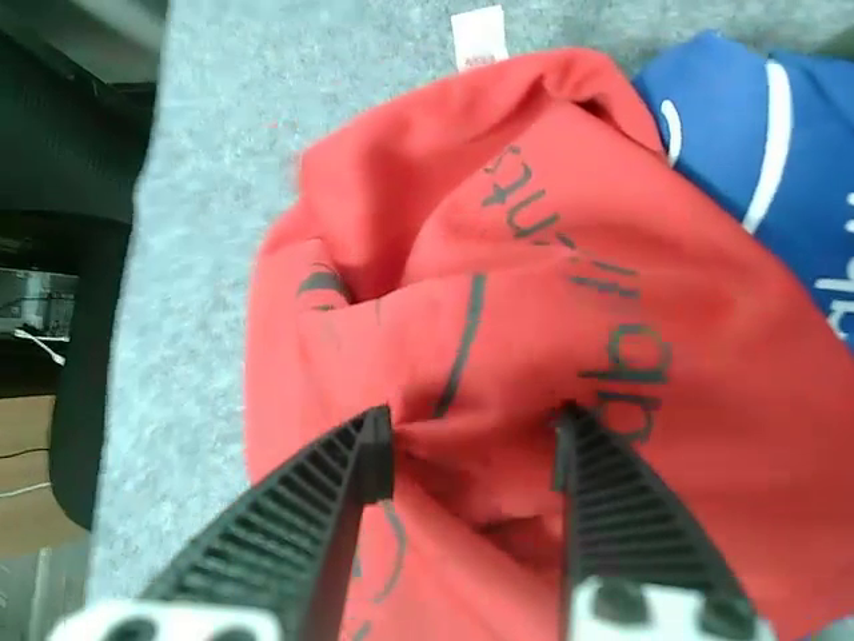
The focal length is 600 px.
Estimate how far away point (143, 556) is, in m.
0.31
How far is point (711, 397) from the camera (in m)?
0.13
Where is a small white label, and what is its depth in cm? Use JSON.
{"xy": [481, 38], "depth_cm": 23.3}
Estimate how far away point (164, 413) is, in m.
0.31
